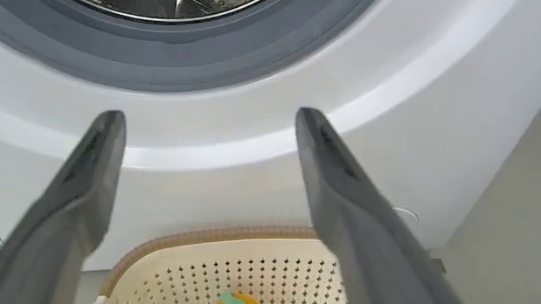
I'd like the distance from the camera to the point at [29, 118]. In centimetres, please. 36.7
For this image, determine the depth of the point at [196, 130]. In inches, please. 15.5
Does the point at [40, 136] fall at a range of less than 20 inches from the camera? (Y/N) Y
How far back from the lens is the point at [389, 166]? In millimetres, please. 434
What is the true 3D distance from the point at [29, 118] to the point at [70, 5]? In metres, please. 0.110
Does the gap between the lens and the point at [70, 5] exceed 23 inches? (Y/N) N
